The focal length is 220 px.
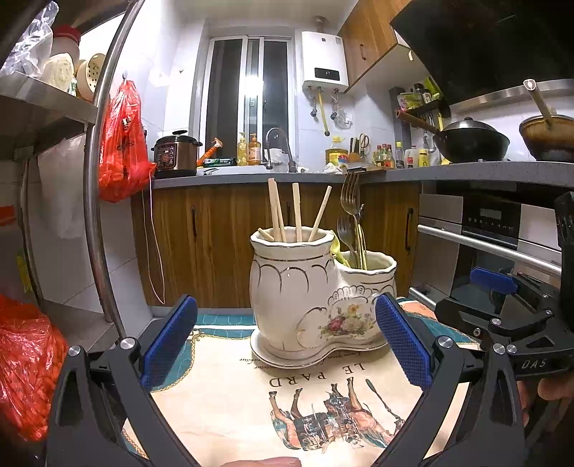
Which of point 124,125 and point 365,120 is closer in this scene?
point 124,125

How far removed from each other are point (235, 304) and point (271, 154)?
3.570 ft

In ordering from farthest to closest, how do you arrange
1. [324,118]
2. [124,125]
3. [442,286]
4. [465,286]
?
[324,118], [124,125], [442,286], [465,286]

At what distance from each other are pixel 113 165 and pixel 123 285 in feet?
1.908

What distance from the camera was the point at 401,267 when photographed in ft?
2.508

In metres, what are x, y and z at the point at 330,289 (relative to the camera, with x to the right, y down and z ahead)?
(0.045, 0.051, 0.207)

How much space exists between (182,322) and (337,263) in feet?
0.594

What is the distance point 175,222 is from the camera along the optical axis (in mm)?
1032

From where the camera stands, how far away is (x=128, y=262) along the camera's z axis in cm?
93.9

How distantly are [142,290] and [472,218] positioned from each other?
1.497 metres

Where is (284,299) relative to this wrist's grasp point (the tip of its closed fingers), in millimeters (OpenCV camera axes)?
(0, 23, 65)

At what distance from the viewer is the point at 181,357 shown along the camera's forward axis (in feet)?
0.741

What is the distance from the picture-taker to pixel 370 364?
22.3 centimetres

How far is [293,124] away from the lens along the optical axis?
1.639m

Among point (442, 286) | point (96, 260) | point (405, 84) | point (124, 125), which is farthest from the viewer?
point (405, 84)

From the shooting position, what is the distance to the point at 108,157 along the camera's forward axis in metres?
0.641

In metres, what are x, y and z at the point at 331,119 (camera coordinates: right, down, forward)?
(0.375, -0.920, 1.560)

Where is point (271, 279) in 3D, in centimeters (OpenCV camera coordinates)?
(-1.2, 4.0, 20.0)

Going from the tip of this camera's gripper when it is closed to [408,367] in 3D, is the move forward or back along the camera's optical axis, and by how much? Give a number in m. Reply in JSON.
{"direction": "back", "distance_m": 0.062}

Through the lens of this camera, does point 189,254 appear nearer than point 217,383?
No

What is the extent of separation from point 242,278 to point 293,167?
81.1 centimetres

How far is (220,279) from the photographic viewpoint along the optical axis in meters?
1.122

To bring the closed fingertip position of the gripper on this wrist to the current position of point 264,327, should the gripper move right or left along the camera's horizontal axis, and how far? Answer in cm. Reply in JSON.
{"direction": "left", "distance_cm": 2.1}

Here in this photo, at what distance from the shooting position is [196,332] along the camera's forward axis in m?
0.276

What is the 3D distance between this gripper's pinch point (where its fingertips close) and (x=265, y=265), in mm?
77

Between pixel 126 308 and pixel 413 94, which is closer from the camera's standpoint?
pixel 126 308

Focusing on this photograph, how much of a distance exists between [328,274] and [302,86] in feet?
5.684
